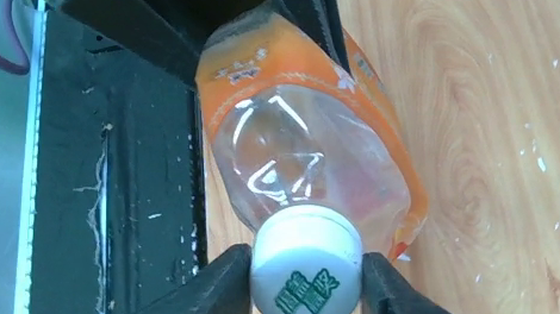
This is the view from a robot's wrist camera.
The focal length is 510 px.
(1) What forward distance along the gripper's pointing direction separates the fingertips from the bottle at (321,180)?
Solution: 20 millimetres
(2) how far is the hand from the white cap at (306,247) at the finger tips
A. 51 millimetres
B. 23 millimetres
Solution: B. 23 millimetres
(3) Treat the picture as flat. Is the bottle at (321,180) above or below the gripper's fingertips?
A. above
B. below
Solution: A. above
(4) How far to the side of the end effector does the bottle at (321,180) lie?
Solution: 5 millimetres right
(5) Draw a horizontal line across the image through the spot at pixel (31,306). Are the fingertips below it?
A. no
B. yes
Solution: A. no
